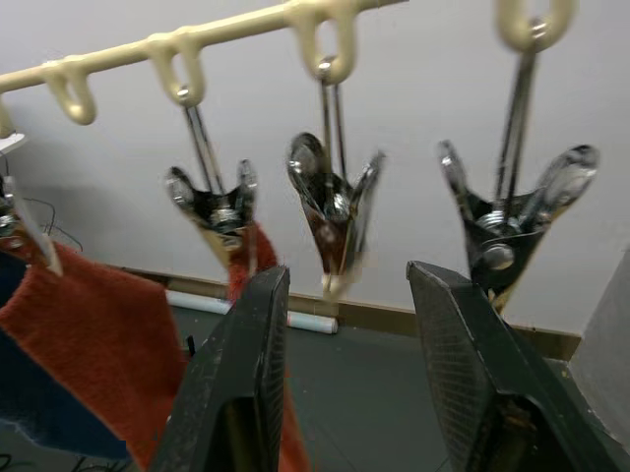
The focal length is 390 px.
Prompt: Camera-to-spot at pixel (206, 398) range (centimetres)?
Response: 6.1

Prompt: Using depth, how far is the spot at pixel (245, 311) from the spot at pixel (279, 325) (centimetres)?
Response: 0.9

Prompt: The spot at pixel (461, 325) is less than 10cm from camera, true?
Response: Yep

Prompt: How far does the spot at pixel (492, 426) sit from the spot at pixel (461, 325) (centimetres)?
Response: 1.7

